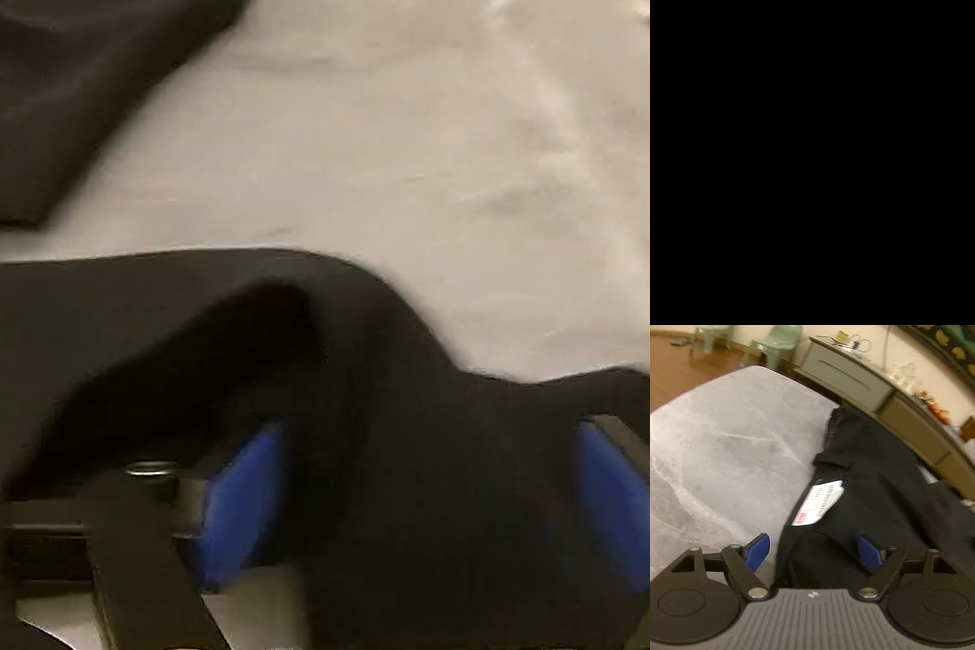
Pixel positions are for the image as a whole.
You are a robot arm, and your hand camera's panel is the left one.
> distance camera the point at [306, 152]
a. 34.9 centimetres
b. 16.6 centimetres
a
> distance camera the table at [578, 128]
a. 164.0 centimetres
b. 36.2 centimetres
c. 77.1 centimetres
b
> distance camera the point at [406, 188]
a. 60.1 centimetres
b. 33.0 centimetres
b
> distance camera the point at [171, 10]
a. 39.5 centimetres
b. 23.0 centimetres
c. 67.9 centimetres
a
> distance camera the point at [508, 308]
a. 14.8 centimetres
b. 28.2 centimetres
b
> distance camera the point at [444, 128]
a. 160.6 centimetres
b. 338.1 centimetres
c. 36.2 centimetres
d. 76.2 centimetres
c
